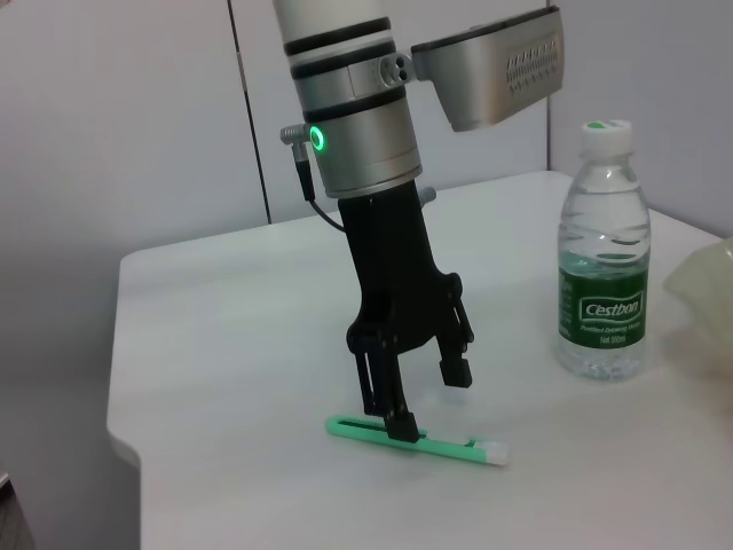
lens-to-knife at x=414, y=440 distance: 16.6 inches
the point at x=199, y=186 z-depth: 34.3 inches
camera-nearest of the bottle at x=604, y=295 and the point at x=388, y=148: the point at x=388, y=148
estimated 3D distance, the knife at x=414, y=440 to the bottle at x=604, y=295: 6.4 inches
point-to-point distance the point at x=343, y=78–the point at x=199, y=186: 21.9 inches
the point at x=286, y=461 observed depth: 17.9 inches
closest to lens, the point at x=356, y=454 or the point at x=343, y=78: the point at x=343, y=78
